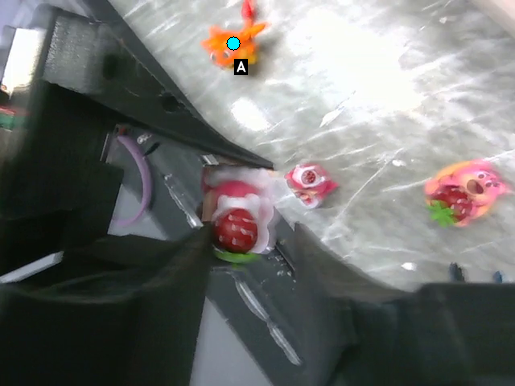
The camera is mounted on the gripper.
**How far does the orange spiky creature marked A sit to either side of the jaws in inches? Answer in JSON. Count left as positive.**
{"left_in": 1.1}

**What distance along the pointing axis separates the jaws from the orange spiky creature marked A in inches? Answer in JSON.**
{"value_in": 10.0}

